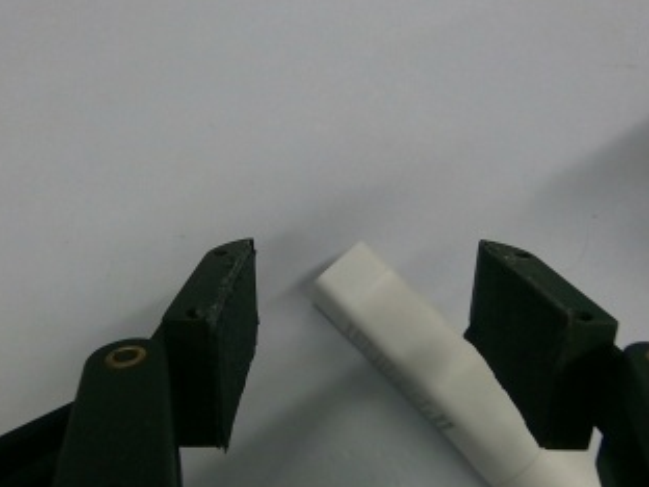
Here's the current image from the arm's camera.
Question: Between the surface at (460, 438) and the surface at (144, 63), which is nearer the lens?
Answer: the surface at (460, 438)

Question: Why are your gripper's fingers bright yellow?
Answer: They aren't yellow; they're black.

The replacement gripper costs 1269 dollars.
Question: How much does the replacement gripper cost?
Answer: The replacement gripper costs 1269 dollars.

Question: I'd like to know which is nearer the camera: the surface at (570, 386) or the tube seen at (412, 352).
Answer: the surface at (570, 386)

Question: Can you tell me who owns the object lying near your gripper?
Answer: I can't tell who owns it from this photo.

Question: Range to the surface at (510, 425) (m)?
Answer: 0.115 metres

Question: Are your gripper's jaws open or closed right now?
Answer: My gripper's jaws are open, with a wide gap between them.

